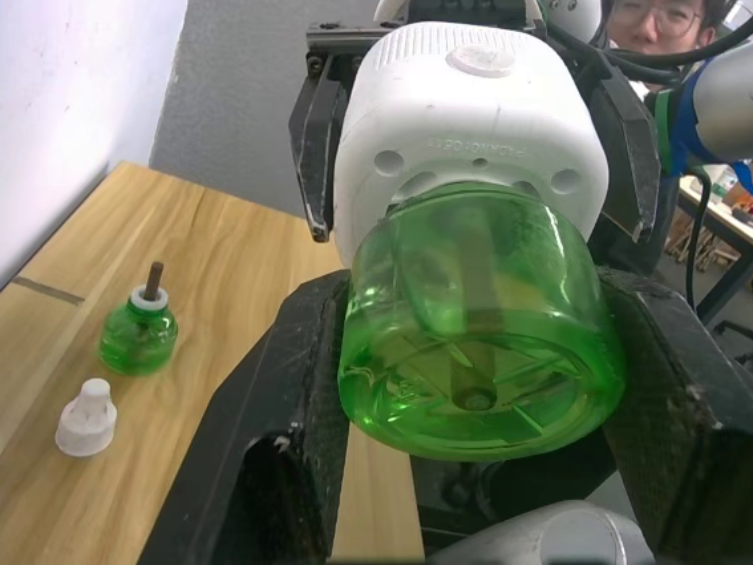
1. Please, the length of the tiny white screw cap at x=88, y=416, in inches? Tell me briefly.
Estimated 1.7 inches.
